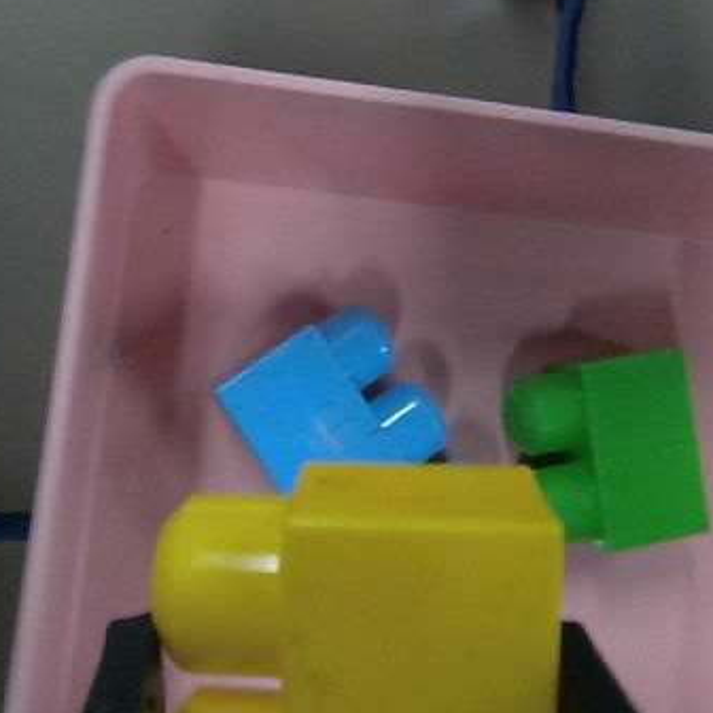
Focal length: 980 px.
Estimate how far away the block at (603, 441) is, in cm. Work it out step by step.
Physical size: about 6.2 cm
Opposite edges: (590, 364), (621, 548)
Size in the image = sqrt((621 - 590)^2 + (548 - 364)^2) = 187 px
Distance = focal length * physical size / size in the image = 980 * 6.2 / 187 = 32.5 cm
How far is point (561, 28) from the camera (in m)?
0.37
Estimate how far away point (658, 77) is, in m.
0.38
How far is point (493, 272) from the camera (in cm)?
36.1
